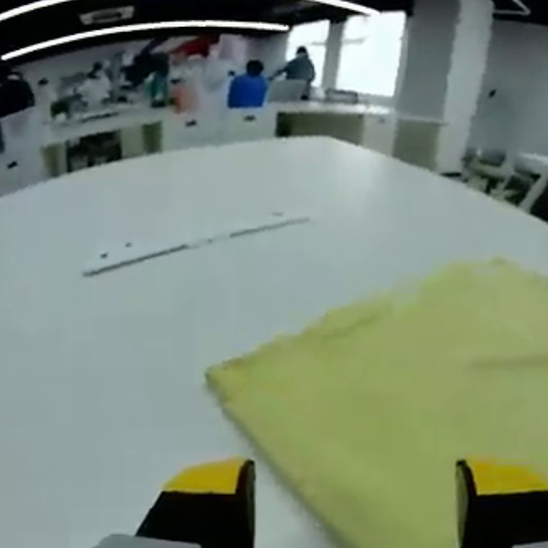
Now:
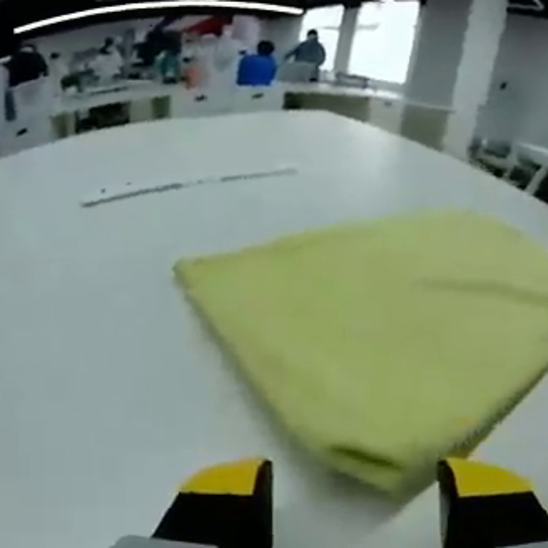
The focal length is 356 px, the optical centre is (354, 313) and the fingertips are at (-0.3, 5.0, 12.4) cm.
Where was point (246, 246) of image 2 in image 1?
[277, 334]
